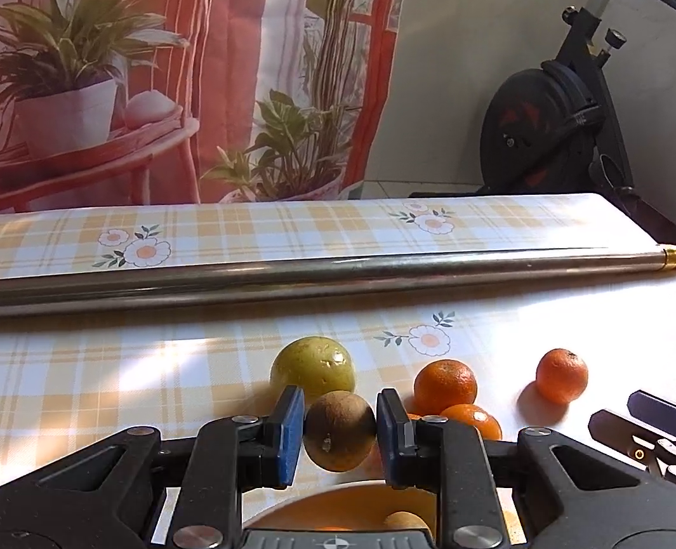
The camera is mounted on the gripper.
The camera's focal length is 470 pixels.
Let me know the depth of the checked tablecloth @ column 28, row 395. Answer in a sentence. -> The checked tablecloth @ column 28, row 395 is at a depth of 0.235 m.
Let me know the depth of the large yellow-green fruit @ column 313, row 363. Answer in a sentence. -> The large yellow-green fruit @ column 313, row 363 is at a depth of 0.243 m.
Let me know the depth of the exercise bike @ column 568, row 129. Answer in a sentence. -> The exercise bike @ column 568, row 129 is at a depth of 1.044 m.
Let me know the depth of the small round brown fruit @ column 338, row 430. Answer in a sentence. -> The small round brown fruit @ column 338, row 430 is at a depth of 0.137 m.
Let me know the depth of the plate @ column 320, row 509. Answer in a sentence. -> The plate @ column 320, row 509 is at a depth of 0.194 m.
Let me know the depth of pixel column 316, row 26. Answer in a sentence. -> Pixel column 316, row 26 is at a depth of 0.755 m.
